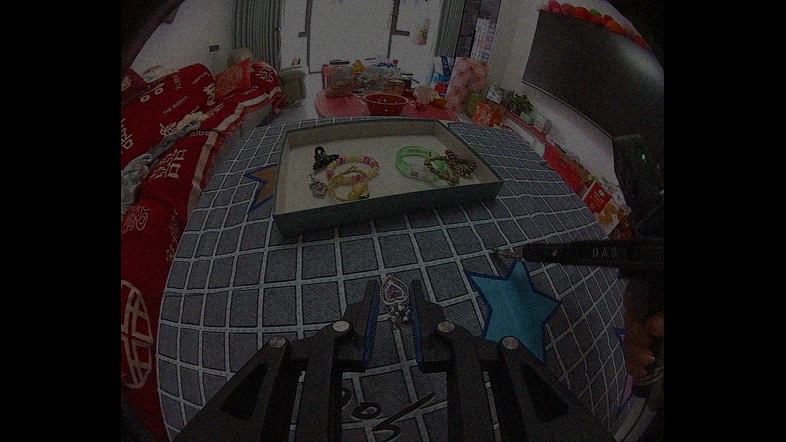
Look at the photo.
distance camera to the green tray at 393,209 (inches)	8.9
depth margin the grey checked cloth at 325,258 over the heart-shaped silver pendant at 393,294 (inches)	2.8
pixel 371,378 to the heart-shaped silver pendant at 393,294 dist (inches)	3.0
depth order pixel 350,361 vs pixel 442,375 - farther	pixel 442,375
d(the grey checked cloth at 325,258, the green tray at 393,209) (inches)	3.5
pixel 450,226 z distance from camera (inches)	9.4
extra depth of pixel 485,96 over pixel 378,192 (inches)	72.3
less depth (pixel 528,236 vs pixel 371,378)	pixel 371,378
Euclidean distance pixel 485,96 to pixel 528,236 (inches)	107.8
